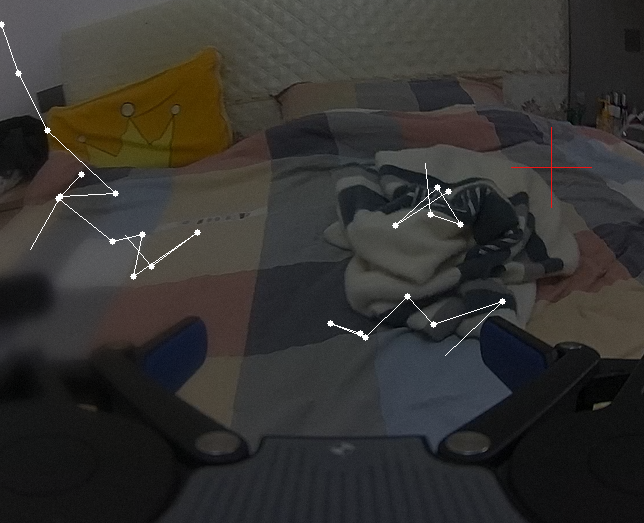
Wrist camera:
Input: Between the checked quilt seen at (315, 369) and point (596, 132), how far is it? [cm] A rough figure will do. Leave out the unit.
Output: 109
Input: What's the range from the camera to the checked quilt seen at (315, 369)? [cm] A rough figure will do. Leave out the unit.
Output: 45
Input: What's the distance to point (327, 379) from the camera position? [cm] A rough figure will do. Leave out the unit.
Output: 44
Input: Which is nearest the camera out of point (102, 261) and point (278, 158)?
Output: point (102, 261)
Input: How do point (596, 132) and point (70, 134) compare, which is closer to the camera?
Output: point (596, 132)
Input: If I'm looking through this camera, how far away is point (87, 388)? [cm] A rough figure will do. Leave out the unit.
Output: 9
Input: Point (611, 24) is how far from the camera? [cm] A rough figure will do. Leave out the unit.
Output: 116
